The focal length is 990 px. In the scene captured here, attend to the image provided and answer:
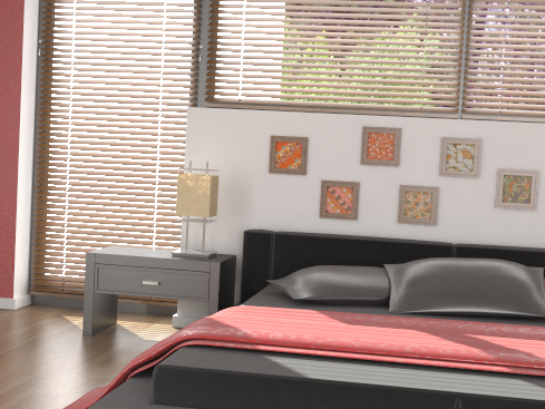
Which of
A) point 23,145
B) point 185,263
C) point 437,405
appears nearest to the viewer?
point 437,405

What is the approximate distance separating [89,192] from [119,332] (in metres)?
0.98

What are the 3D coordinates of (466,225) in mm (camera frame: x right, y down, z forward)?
(1000, 110, 5117)

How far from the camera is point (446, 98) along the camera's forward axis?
17.6 ft

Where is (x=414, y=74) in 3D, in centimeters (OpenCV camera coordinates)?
(77, -71, 542)

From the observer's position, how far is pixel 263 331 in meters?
3.40

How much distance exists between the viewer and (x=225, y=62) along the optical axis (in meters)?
5.57

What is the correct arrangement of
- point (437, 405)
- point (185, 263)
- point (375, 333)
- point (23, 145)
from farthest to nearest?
point (23, 145) → point (185, 263) → point (375, 333) → point (437, 405)

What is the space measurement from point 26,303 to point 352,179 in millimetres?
2088

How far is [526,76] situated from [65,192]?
2.71 meters

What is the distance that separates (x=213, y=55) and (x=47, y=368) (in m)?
2.15

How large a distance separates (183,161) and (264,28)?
879mm

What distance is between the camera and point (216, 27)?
562 cm

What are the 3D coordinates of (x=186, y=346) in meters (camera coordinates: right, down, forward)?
(-0.29, 0.48, 3.34)

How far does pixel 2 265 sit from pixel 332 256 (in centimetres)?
196

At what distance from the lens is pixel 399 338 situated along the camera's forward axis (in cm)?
343

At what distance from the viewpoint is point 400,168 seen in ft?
16.9

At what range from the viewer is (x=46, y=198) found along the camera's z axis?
228 inches

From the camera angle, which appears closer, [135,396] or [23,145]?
[135,396]

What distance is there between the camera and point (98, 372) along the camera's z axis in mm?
4210

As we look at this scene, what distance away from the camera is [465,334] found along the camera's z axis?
358cm

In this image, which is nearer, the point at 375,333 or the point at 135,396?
the point at 135,396

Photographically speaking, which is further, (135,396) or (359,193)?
(359,193)
